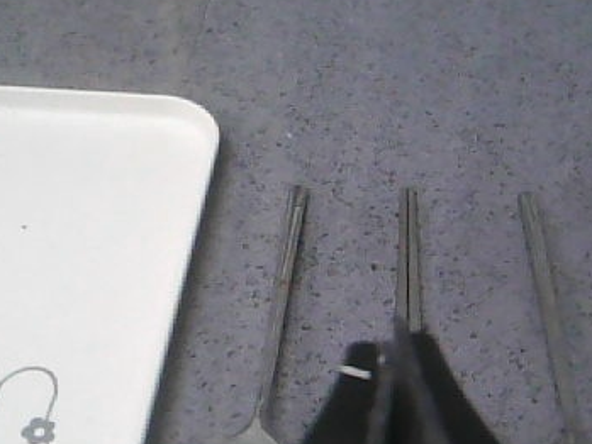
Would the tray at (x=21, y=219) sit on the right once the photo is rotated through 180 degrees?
Yes.
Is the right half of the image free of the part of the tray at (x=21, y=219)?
Yes.
